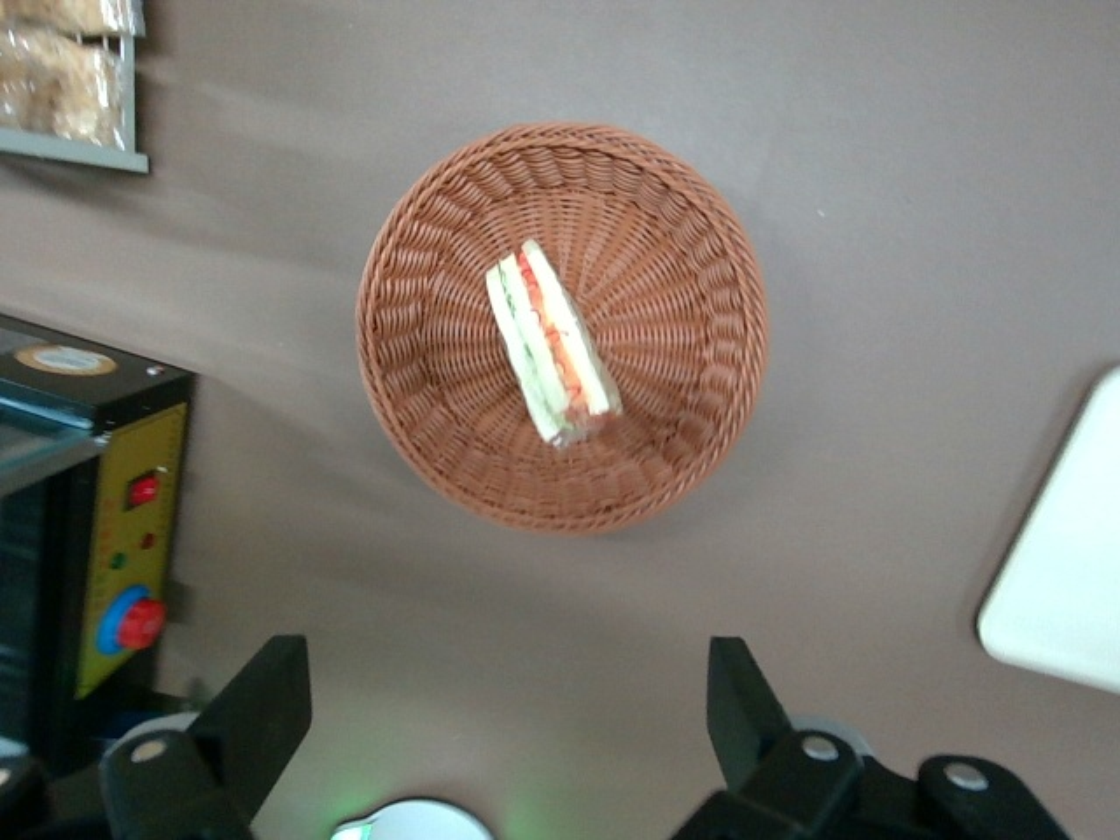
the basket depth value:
51cm
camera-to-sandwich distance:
45cm
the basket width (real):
29cm
